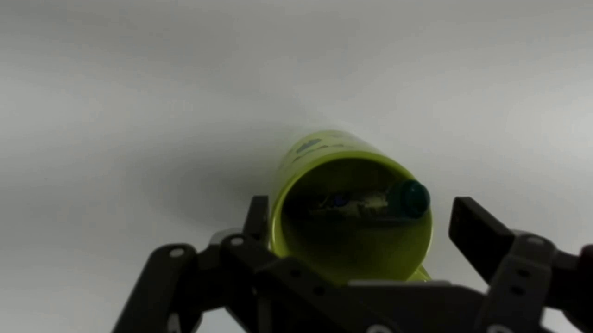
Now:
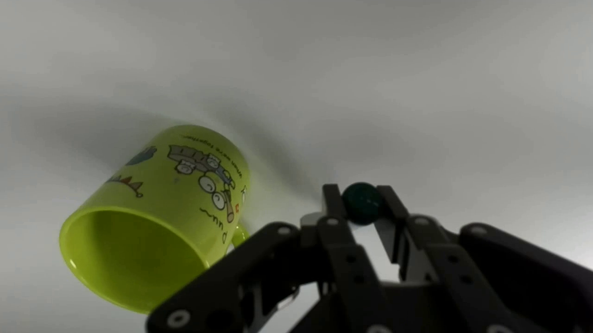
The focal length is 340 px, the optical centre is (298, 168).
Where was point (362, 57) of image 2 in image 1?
[476, 53]
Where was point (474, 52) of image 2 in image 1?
[564, 36]
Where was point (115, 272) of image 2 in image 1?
hidden
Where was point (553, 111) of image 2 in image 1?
out of view
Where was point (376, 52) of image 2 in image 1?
[488, 47]
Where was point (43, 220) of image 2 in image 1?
hidden
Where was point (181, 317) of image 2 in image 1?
on the gripper
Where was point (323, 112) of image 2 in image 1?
[446, 107]
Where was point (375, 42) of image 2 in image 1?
[486, 39]
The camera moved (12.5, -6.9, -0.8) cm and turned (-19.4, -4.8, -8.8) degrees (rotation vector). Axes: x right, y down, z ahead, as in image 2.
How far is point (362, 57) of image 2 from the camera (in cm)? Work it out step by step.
Match in image 1: (476, 53)
Lens distortion: small
Without the rotation = (476, 53) rotated by (19.4, 4.8, 8.8) degrees = (584, -68)
Parallax in x = 584 - 362 = 222 px
Pixels from centre = 584 - 298 = 286 px
Depth = (focal length * move right - pixels from centre * move ahead) / parallax = (340 * 12.5 - 286 * (-0.8)) / 222 = (4250 - (-228.8)) / 222 = 4478.8 / 222 = 20.2 cm
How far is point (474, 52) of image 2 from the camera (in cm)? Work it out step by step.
Match in image 1: (564, 36)
Lens distortion: small
Without the rotation = (564, 36) rotated by (19.4, 4.8, 8.8) degrees = (712, -80)
Parallax in x = 712 - 474 = 238 px
Pixels from centre = 712 - 298 = 414 px
Depth = (focal length * move right - pixels from centre * move ahead) / parallax = (340 * 12.5 - 414 * (-0.8)) / 238 = (4250 - (-331.2)) / 238 = 4581.2 / 238 = 19.2 cm
